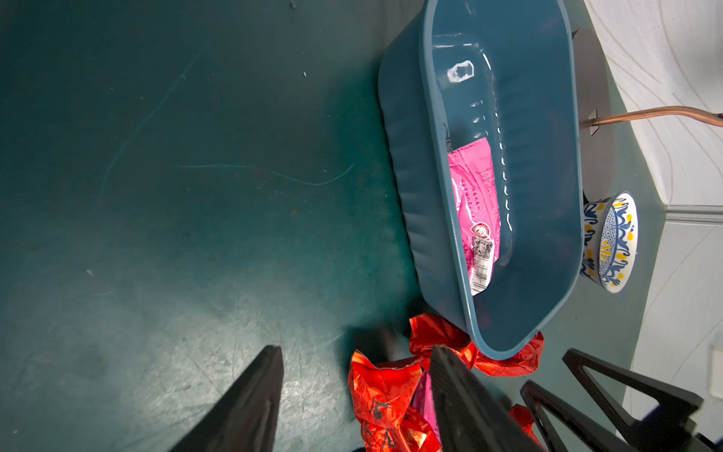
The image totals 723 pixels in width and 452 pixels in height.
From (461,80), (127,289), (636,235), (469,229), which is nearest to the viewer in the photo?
(127,289)

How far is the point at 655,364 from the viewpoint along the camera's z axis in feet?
1.728

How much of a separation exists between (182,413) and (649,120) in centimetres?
74.4

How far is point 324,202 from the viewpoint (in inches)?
6.89

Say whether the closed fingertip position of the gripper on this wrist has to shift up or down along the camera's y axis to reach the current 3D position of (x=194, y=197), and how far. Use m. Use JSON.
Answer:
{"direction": "up", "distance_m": 0.062}

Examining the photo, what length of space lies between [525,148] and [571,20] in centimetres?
22.2

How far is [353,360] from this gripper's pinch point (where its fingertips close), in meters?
0.095

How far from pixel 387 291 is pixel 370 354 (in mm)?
48

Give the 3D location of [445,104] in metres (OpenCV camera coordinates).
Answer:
(0.075, -0.094, 0.220)

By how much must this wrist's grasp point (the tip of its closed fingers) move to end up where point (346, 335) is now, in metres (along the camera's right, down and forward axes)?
(-0.009, 0.030, 0.096)

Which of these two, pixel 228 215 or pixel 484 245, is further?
pixel 484 245

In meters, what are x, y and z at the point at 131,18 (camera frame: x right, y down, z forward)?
(-0.109, -0.091, 0.121)

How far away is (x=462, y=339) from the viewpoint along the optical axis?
0.201m

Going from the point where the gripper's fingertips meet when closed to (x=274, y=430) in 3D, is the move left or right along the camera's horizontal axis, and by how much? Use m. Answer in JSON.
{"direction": "left", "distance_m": 0.028}

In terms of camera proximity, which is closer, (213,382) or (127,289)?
(127,289)

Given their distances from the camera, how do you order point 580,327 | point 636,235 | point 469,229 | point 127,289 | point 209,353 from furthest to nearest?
point 580,327
point 636,235
point 469,229
point 209,353
point 127,289

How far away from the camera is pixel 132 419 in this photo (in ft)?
0.431

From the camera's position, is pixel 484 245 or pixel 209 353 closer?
pixel 209 353

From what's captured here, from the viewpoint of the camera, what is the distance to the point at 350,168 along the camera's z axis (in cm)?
18.3

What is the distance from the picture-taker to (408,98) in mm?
153

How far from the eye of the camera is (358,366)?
0.587 ft

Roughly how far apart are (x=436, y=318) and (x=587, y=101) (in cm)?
33.1

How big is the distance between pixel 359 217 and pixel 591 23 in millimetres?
452

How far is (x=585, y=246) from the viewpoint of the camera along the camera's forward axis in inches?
11.84

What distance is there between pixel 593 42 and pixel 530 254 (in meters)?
0.273

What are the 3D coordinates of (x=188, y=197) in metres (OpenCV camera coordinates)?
(-0.092, -0.012, 0.137)

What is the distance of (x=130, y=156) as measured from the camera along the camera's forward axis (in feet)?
0.406
